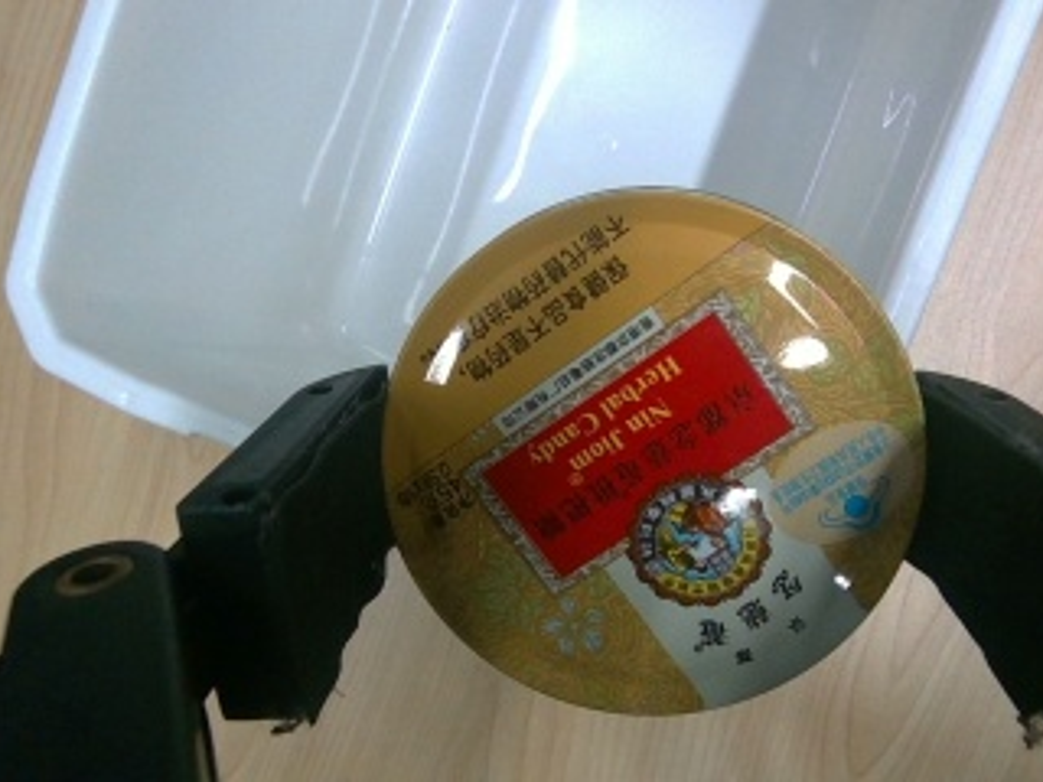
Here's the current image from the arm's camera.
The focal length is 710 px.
The estimate for the length of the red label is 3.5 centimetres.
The red label is roughly 1.4 centimetres across.
As far as I can tell, the red label is 8.6 centimetres from the camera.
